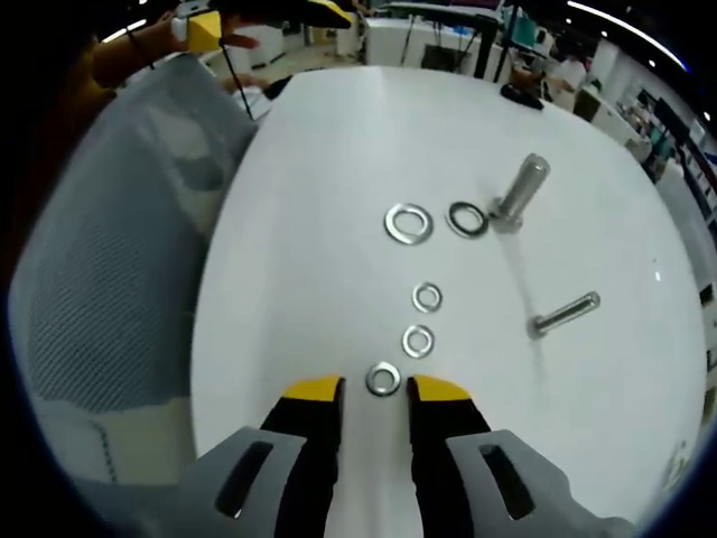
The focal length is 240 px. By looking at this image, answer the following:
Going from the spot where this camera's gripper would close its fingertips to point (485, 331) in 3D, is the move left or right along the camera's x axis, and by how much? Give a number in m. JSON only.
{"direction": "right", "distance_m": 0.070}

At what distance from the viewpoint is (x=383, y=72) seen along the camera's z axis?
0.339m

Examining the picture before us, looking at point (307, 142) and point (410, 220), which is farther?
point (307, 142)

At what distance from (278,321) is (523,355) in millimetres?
160

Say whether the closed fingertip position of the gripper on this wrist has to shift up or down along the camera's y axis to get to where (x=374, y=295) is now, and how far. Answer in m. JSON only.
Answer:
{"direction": "up", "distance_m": 0.048}

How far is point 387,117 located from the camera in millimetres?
242

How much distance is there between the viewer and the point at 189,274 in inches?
6.38

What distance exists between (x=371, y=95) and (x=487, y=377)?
1.191 ft

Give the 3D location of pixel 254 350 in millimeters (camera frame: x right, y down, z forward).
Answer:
(-69, 47, 129)

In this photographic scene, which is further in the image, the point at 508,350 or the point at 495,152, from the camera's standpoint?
the point at 495,152

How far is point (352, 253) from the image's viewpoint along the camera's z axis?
158mm

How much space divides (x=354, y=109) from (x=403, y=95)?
0.091 m

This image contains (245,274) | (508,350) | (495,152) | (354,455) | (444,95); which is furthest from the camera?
(444,95)

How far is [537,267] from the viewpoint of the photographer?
152 mm

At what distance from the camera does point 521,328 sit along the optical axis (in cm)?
13.2

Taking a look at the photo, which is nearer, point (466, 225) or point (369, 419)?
point (369, 419)

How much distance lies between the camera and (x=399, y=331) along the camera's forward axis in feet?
0.442

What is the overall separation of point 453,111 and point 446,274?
0.848 ft

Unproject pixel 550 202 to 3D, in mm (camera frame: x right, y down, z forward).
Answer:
(192, -74, 185)

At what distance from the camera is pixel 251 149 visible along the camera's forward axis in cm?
22.1

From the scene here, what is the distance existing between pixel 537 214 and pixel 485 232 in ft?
0.239

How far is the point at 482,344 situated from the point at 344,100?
0.335m

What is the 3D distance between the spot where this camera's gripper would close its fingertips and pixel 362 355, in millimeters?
17

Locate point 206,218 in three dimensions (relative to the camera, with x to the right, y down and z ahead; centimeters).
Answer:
(-15.4, -5.3, 18.7)

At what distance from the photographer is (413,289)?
146 millimetres

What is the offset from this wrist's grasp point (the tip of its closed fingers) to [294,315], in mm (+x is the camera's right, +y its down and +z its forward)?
(-48, -36, 14)

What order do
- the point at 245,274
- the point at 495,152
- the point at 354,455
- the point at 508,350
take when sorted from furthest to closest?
the point at 495,152, the point at 245,274, the point at 508,350, the point at 354,455
